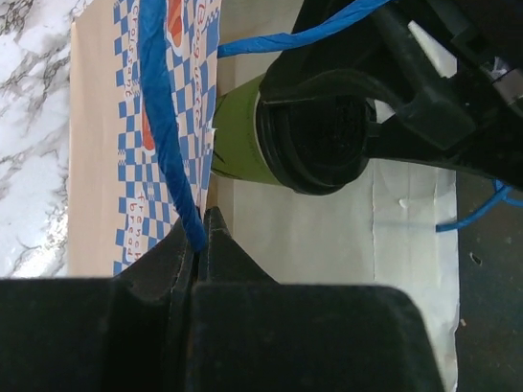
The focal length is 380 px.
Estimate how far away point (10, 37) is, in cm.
42.2
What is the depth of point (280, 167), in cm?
20.9
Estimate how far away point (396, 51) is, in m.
0.109
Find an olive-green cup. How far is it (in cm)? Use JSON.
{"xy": [240, 137], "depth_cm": 23.3}
